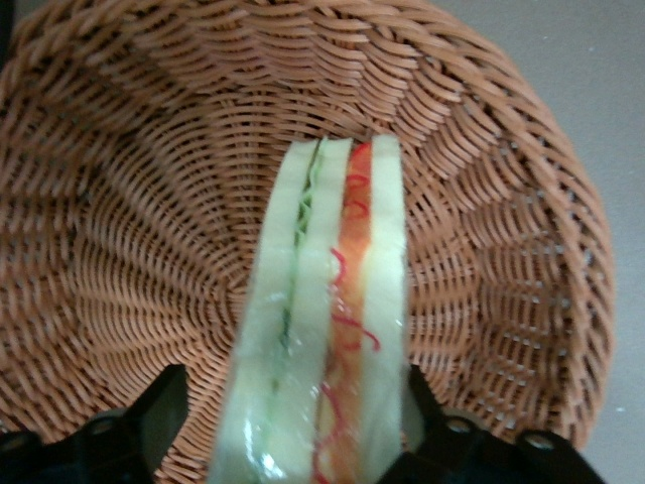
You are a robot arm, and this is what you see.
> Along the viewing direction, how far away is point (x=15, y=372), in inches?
About 7.9 in
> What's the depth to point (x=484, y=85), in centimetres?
About 13.0 cm
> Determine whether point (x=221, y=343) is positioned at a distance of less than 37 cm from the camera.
Yes
